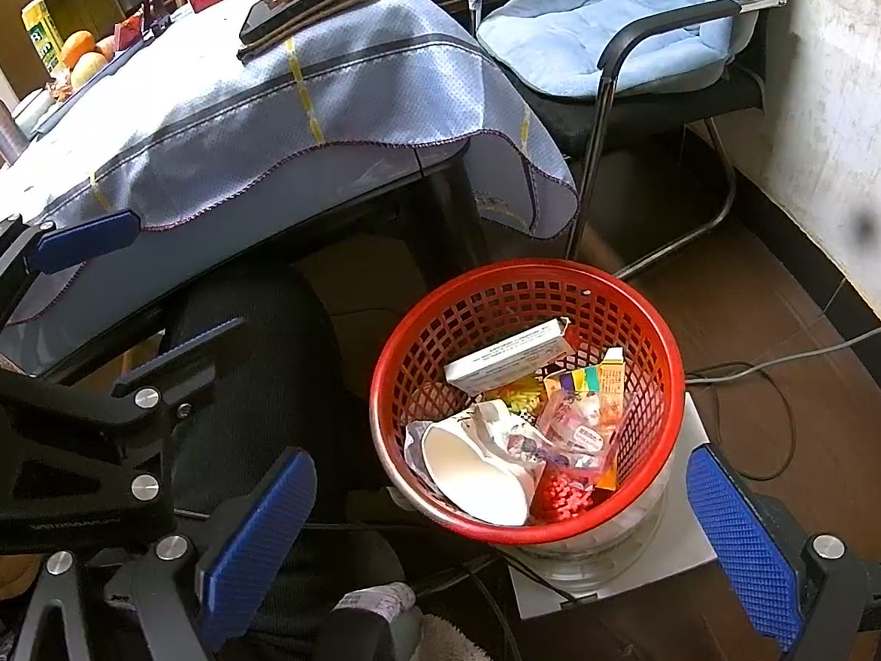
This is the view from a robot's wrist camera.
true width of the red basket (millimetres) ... 204
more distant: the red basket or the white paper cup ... red basket
